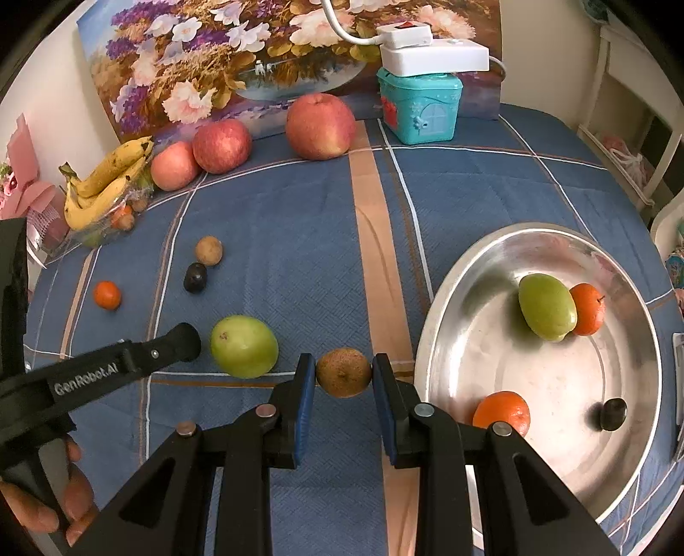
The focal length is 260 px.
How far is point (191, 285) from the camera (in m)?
0.197
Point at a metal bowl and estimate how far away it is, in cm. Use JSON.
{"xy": [478, 348], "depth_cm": 15.5}
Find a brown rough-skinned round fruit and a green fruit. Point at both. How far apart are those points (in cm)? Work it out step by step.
Brown rough-skinned round fruit: pixel (343, 371), depth ≈ 11.4 cm
Green fruit: pixel (243, 344), depth ≈ 13.5 cm
Offset across the image ≈ 5.5 cm
Depth offset = 13.5 - 11.4 = 2.1 cm
Total distance = sqrt(offset across the image^2 + depth offset^2) = sqrt(5.5^2 + 2.1^2) = 5.9 cm
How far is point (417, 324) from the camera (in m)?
0.168
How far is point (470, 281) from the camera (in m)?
0.152
